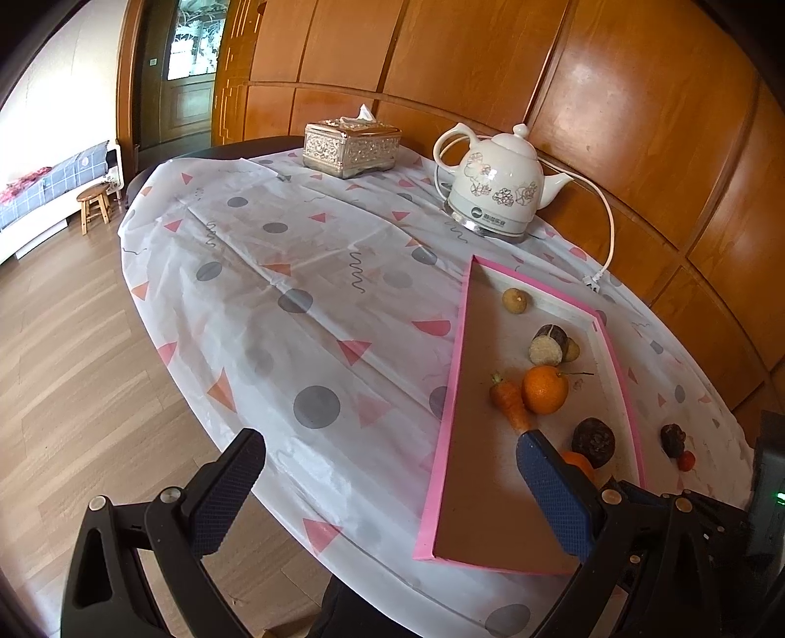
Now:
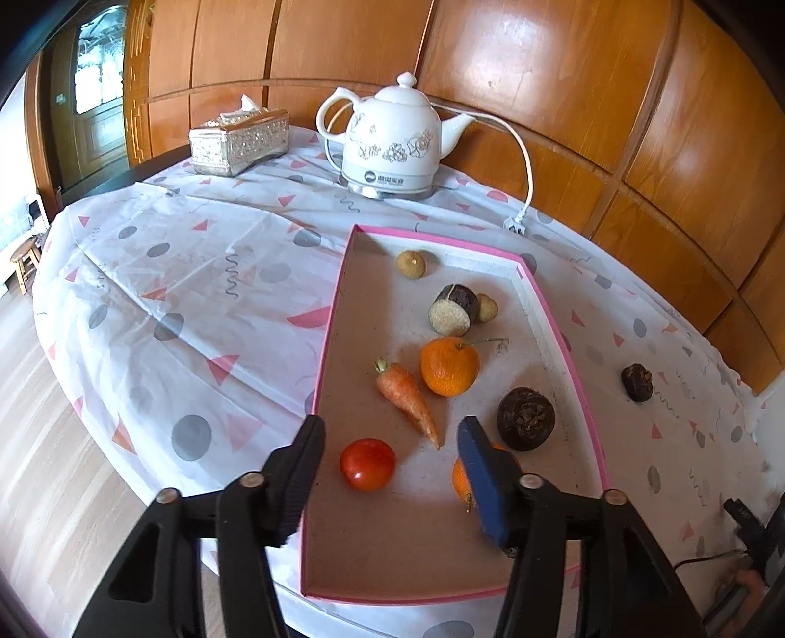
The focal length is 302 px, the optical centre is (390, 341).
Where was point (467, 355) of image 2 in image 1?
[563, 383]
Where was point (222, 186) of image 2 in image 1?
[335, 185]
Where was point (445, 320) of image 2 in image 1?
[542, 353]
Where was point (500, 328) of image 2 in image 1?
[578, 368]
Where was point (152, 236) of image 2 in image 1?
[267, 213]
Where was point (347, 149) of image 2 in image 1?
[458, 182]
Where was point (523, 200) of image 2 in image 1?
[600, 261]
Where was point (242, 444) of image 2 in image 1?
[370, 421]
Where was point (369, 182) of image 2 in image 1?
[474, 217]
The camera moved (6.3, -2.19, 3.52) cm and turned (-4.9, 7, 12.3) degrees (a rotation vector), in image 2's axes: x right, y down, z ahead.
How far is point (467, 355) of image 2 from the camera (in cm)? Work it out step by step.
Match in image 1: (563, 383)
Lens distortion: too large to triangulate
Depth by eye: about 18.8 cm
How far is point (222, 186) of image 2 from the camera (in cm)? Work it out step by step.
Match in image 1: (335, 185)
Lens distortion: too large to triangulate
Depth by eye: about 37.5 cm
